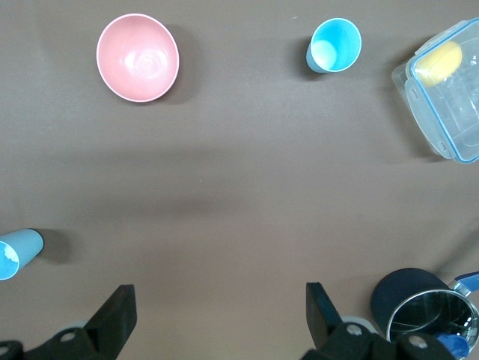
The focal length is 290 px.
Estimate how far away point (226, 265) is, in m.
0.600
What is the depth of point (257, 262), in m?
0.598
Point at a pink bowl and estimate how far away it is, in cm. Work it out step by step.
Location: (138, 58)
Endpoints: (96, 57), (178, 57)
Apparent span = 178 - 96 = 82 px
Real span ≈ 13.1 cm
Depth = focal length * real span / apparent span = 290 * 13.1 / 82 = 46.3 cm
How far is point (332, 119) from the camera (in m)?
0.534
